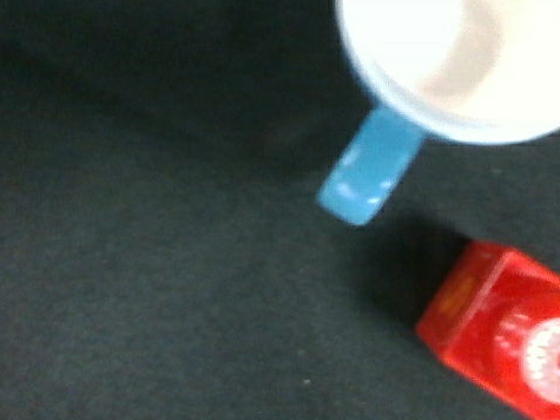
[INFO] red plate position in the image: Not in frame.
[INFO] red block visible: Yes.
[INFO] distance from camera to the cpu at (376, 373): Can't see any cpu.
